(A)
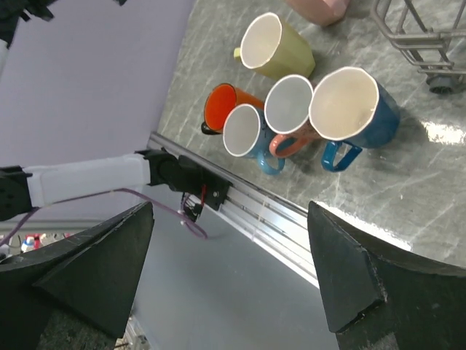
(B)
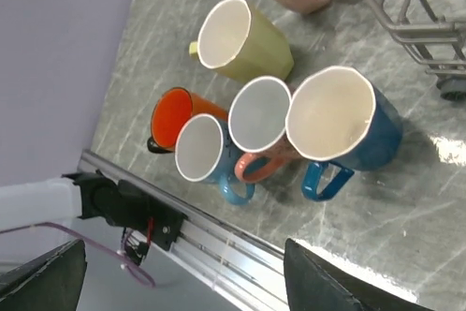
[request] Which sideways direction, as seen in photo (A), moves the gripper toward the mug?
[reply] Right.
